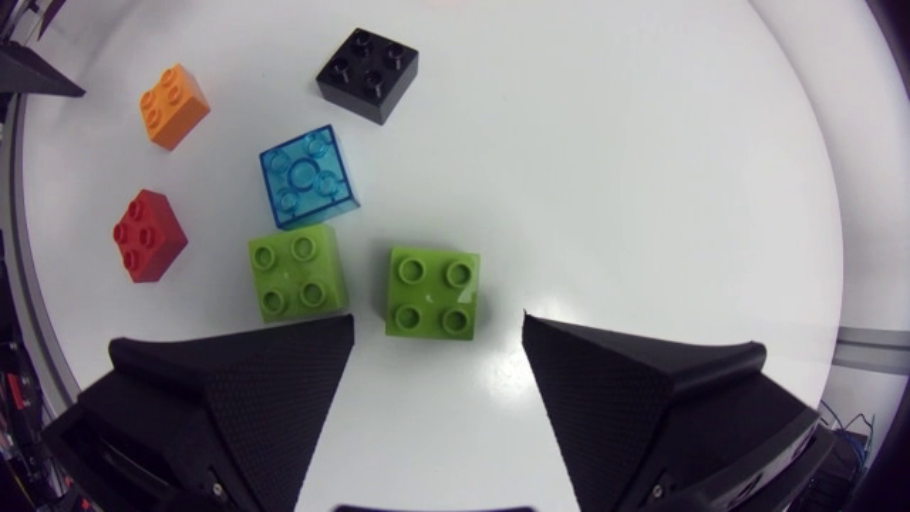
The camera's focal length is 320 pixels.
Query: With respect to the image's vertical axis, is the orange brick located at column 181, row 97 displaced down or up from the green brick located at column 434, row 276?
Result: up
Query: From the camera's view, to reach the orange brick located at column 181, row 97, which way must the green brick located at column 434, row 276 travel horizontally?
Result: left
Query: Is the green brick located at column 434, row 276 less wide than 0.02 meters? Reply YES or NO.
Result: NO
